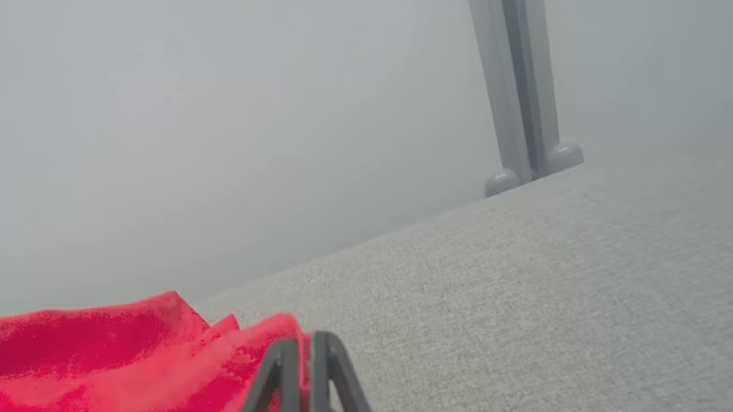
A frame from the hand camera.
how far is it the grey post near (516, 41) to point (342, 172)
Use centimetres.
about 22.0 cm

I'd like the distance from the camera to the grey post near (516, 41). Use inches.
about 22.4 in

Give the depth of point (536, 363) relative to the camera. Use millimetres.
about 217 mm

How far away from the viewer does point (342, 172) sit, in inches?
about 23.4 in

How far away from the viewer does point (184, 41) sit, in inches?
about 20.0 in

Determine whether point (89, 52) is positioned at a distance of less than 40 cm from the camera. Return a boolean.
false

